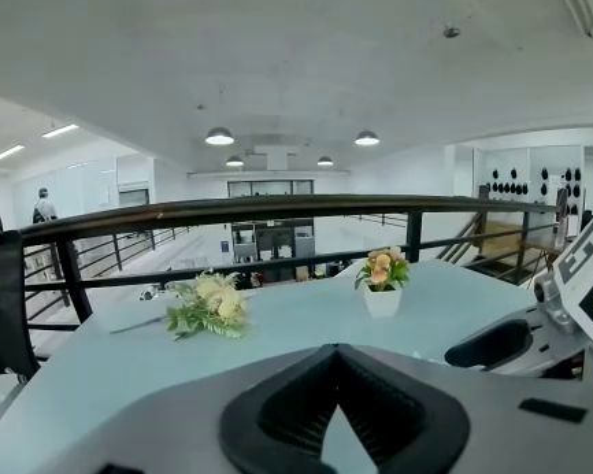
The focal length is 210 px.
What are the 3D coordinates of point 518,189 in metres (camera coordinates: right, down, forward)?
(4.279, -0.978, 2.611)

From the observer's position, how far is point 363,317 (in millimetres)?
404

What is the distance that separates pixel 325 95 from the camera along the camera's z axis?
12.869 ft

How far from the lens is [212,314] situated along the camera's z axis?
38.8 centimetres

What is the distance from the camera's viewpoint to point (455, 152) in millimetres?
3538

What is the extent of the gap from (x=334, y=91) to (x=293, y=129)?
6.300ft

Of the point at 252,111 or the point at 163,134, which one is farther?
the point at 252,111

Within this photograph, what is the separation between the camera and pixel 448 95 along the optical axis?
2.704 meters

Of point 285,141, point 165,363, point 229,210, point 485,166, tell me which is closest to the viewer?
point 165,363

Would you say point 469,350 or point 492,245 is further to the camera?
point 492,245

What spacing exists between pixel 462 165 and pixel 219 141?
500.5 cm

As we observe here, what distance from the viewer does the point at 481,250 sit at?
9.162 feet

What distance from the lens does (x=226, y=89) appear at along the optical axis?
11.679 ft

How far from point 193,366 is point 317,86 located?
4695 millimetres

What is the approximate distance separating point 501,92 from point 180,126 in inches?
250.24

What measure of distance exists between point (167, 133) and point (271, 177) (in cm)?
329.9

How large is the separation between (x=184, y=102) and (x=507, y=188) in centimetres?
687.6

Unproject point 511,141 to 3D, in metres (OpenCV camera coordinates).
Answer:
(4.032, -1.911, 2.475)

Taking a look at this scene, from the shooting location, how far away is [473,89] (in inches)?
87.59

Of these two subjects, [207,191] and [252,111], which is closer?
[252,111]

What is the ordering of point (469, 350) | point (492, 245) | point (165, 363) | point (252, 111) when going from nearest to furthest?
point (469, 350) → point (165, 363) → point (492, 245) → point (252, 111)

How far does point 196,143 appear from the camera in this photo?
559.2 cm

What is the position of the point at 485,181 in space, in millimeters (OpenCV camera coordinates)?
(4020, -1250, 3267)
